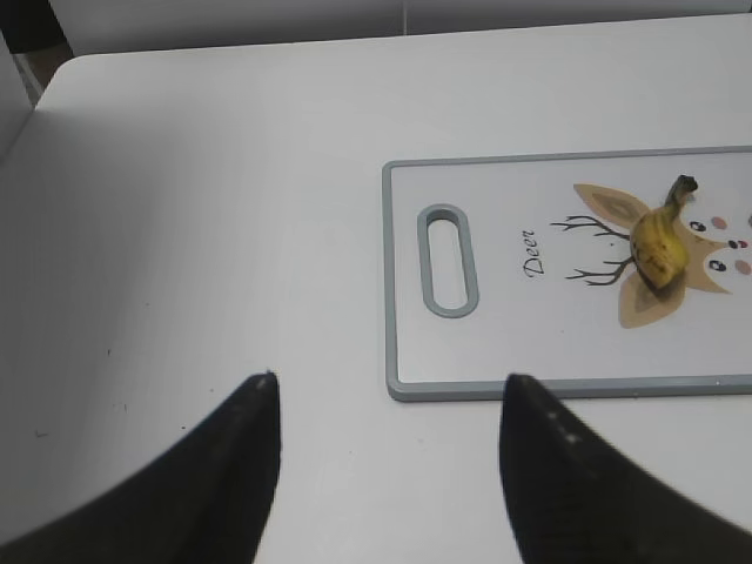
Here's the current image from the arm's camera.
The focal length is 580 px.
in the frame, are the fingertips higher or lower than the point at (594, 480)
higher

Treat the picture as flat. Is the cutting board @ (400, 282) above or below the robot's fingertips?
above

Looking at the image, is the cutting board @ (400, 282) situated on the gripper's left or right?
right

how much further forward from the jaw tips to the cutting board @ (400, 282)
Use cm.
29.7 centimeters

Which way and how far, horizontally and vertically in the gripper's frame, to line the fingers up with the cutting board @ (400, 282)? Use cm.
1.1 centimeters to the right, 9.1 centimeters down

